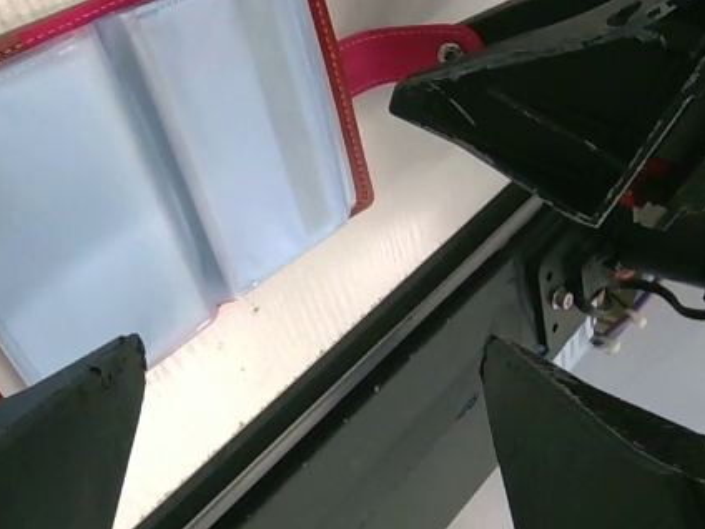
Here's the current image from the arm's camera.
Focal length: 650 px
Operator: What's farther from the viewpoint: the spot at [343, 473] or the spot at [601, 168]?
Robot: spot at [343, 473]
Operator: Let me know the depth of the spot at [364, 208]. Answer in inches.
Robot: 10.2
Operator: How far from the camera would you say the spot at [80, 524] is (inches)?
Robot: 4.2
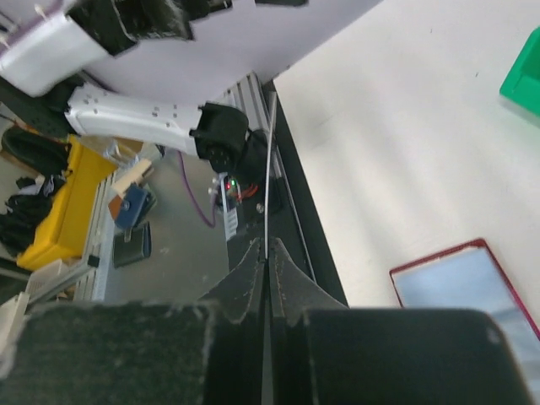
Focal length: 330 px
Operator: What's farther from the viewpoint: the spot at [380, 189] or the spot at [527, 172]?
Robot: spot at [380, 189]
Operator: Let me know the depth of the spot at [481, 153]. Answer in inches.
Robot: 15.1
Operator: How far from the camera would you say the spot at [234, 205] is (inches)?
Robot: 23.0
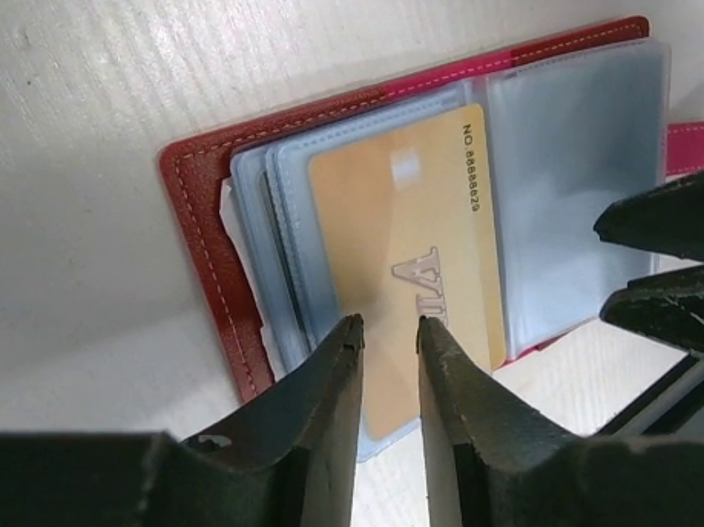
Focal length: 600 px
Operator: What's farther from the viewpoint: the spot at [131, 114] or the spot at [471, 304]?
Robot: spot at [471, 304]
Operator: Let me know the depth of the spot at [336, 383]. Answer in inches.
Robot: 4.0
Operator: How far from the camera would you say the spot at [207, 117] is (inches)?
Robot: 5.4
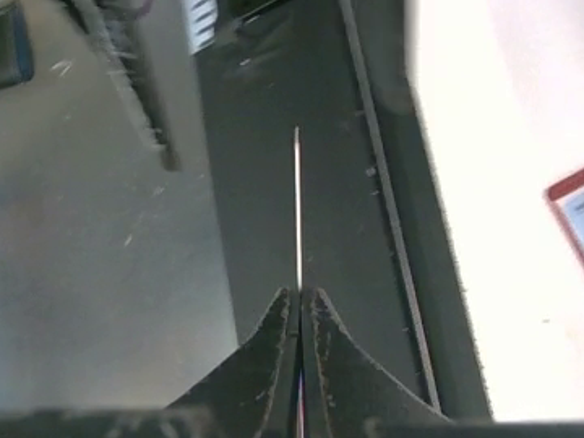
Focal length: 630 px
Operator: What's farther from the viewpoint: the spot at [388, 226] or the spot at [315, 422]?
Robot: spot at [388, 226]
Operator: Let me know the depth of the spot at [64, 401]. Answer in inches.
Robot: 21.4
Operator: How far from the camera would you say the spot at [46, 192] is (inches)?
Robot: 23.0
